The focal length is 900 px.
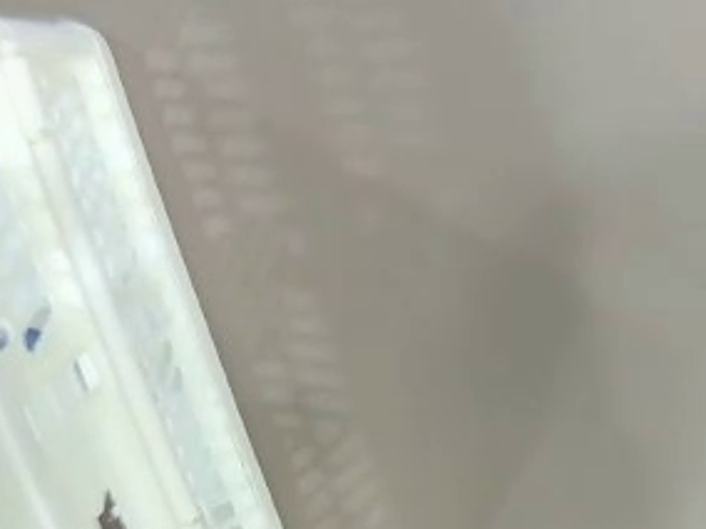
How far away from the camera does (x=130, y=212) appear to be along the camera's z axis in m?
0.324

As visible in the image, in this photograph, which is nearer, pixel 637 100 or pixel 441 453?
pixel 637 100

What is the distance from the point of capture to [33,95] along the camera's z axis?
25.9 cm

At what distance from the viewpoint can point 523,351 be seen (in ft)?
1.144

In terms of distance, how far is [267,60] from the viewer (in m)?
0.336

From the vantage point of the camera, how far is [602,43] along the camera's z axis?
32.3 cm

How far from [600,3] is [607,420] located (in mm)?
164

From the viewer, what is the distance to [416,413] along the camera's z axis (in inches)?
14.09

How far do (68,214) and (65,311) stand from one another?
1.21 inches

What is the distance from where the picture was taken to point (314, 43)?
33.3cm

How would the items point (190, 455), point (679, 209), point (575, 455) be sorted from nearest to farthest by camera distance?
point (190, 455)
point (679, 209)
point (575, 455)

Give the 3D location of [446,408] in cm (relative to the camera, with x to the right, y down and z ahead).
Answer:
(3.7, 5.7, 35.6)

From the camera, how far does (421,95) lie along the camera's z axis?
333 mm

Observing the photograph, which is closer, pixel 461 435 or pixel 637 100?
pixel 637 100

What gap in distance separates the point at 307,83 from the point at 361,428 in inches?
5.46

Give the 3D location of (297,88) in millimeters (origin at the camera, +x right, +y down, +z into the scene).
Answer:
(-21, -67, 337)

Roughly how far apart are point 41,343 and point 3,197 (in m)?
0.042

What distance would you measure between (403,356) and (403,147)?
8.2cm

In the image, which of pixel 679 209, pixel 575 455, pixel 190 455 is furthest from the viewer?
pixel 575 455

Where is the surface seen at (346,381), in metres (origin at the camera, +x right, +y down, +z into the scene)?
(-0.002, 0.046, 0.358)

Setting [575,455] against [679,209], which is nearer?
[679,209]

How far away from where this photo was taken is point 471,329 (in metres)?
0.349

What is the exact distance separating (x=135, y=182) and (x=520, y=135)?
0.474ft
